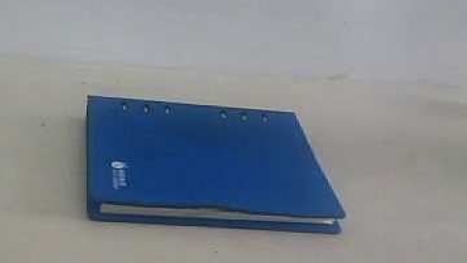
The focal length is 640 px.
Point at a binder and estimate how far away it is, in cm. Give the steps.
Pixel: (167, 163)
Edges: (86, 157), (322, 170)
Span in pixels = √((322 - 86)² + (170 - 157)²) = 236 px
Actual span ≈ 19.4 cm
Depth = focal length · actual span / span in pixels = 640 · 19.4 / 236 = 52.6 cm
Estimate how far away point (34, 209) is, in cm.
46.5
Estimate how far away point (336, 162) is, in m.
0.590
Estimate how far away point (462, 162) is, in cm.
62.5
